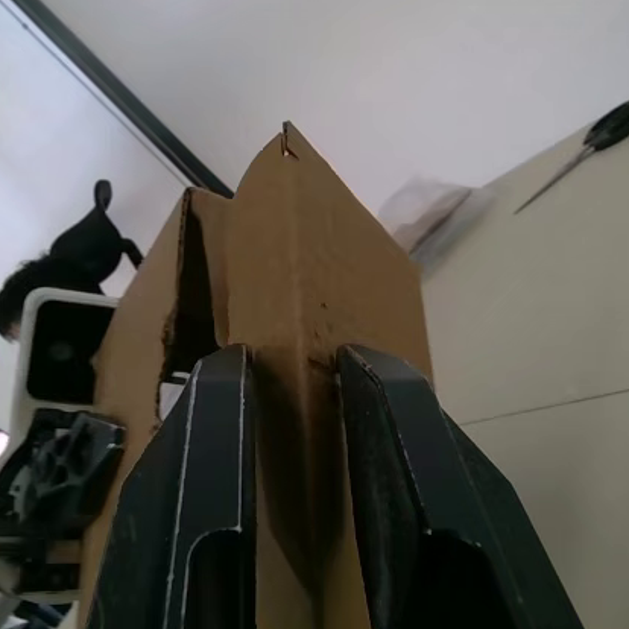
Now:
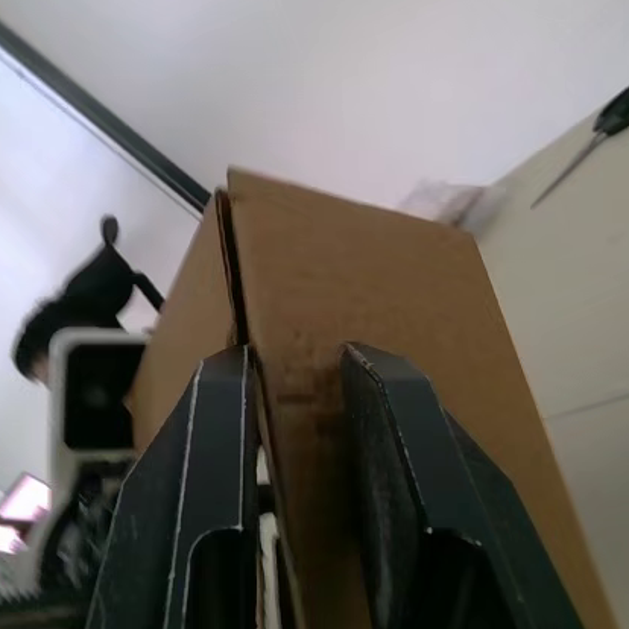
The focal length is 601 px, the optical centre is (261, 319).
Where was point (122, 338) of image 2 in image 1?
[94, 299]
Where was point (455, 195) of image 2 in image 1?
[444, 194]
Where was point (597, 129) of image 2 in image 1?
[587, 143]
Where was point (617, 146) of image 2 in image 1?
[604, 161]
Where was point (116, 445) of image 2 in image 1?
[76, 401]
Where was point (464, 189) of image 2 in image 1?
[454, 188]
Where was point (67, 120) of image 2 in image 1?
[69, 80]
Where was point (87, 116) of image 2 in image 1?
[89, 77]
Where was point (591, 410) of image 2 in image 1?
[541, 412]
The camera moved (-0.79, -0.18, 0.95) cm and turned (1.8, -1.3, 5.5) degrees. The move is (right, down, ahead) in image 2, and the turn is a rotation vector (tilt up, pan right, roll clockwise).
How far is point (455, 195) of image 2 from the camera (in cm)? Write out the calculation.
In image 1: (444, 194)
Lens distortion: small
With the camera's turn undone = (444, 194) rotated by (-1.8, 1.3, -5.5) degrees = (446, 195)
Shift in x = 446 − 455 = -9 px, too small to triangulate
Depth ≈ 65.6 cm
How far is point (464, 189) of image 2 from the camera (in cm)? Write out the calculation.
In image 1: (454, 188)
Lens distortion: small
With the camera's turn undone = (454, 188) rotated by (-1.8, 1.3, -5.5) degrees = (455, 188)
Shift in x = 455 − 464 = -9 px, too small to triangulate
Depth ≈ 65.2 cm
